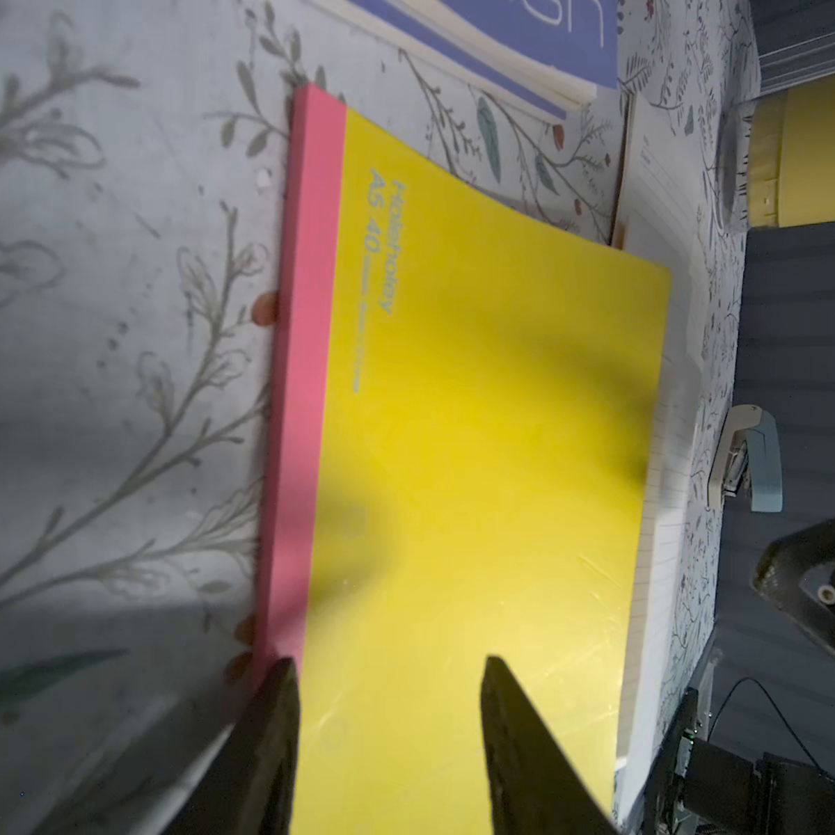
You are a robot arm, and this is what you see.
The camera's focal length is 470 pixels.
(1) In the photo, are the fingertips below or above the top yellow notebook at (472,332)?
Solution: below
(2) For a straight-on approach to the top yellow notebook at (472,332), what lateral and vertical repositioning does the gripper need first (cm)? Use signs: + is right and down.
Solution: (2.5, -4.7)
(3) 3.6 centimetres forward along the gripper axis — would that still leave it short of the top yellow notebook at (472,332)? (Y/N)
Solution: Y
